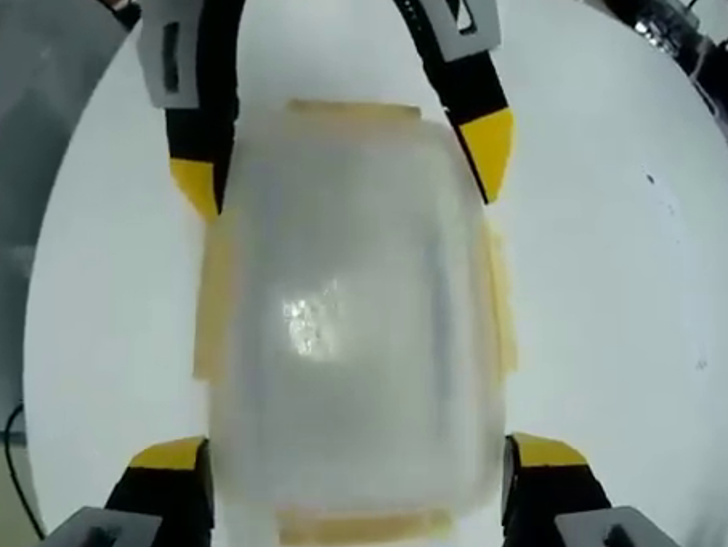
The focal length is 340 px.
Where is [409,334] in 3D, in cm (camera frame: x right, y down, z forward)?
(2.0, 2.6, 14.5)

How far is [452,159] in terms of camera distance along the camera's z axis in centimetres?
17.1

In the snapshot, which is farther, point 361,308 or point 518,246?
point 518,246

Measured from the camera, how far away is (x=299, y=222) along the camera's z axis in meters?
0.155

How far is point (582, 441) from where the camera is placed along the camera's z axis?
0.181m

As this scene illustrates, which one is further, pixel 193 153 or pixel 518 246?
pixel 518 246

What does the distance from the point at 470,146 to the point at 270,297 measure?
4.11 inches

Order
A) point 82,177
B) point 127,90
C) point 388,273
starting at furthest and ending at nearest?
point 127,90 → point 82,177 → point 388,273

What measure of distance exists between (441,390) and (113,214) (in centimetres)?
23.6

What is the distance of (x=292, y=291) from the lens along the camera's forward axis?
148 mm

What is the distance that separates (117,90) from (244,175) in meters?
0.222

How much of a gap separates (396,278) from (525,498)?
0.105m

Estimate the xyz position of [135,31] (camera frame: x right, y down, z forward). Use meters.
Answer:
(-0.268, -0.291, 0.256)

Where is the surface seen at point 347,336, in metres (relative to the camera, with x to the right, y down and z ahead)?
(-0.007, 0.027, 0.144)

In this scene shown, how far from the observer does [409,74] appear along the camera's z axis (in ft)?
0.837

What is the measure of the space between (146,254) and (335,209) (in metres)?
0.130

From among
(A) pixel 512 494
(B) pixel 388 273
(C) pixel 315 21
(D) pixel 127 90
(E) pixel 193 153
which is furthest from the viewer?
(C) pixel 315 21

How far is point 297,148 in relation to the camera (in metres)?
0.165

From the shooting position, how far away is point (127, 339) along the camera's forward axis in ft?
0.553

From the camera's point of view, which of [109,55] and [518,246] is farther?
[109,55]

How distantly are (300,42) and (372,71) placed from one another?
7.8 cm

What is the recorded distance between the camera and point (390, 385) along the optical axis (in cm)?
13.8

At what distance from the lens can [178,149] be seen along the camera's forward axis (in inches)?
4.68
